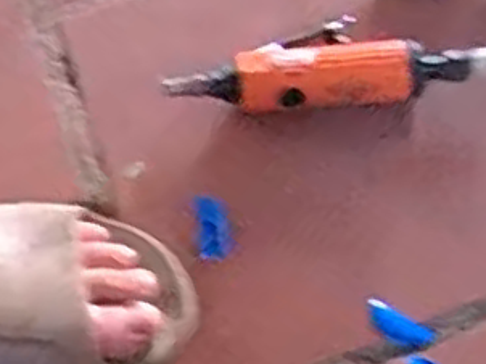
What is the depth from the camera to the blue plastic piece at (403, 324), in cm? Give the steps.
Edge pixels: (366, 302), (434, 342)
Real size parallel to the image plane ≈ 4.7 cm
Size in the image = √((434 - 366)² + (342 - 302)²) = 79 px
Focal length ≈ 980 px
Depth = focal length × real size / size in the image = 980 × 4.7 / 79 = 58.3 cm
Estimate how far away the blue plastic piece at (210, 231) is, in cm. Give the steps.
Edge pixels: (211, 196), (215, 260)
Real size parallel to the image plane ≈ 4.1 cm
Size in the image = √((215 - 211)² + (260 - 196)²) = 64 px
Depth = focal length × real size / size in the image = 980 × 4.1 / 64 = 62.8 cm
